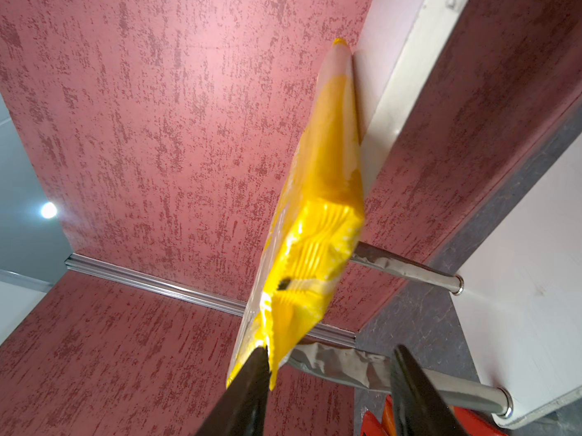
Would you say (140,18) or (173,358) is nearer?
(140,18)

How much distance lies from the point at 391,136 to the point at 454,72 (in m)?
0.377

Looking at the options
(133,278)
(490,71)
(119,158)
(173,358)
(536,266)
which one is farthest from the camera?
(133,278)

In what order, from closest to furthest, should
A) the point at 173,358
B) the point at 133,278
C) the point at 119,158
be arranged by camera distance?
the point at 119,158, the point at 173,358, the point at 133,278

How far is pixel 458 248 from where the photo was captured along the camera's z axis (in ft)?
1.776

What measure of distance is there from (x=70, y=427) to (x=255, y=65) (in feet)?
2.845

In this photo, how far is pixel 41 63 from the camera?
0.523 metres

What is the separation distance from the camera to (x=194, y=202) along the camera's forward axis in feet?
2.251

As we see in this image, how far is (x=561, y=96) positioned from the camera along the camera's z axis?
37.7cm

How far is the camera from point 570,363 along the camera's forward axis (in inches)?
9.60

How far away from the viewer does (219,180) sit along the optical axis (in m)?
0.625

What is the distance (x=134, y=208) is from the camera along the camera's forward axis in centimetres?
74.3

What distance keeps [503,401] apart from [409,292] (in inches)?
15.51

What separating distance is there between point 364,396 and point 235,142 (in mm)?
716

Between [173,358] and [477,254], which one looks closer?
[477,254]

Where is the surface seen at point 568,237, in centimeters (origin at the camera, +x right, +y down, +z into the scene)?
(30.6, 2.1, 27.2)

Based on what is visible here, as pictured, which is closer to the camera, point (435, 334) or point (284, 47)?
point (284, 47)

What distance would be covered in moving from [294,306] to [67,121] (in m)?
0.685

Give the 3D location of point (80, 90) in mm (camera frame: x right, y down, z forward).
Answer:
(-372, -217, 541)

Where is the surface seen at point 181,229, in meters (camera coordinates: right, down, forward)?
(-0.277, 0.024, 0.766)

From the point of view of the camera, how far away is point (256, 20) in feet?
1.326

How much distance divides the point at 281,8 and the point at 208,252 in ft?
1.991

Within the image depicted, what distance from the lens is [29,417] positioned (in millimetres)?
737
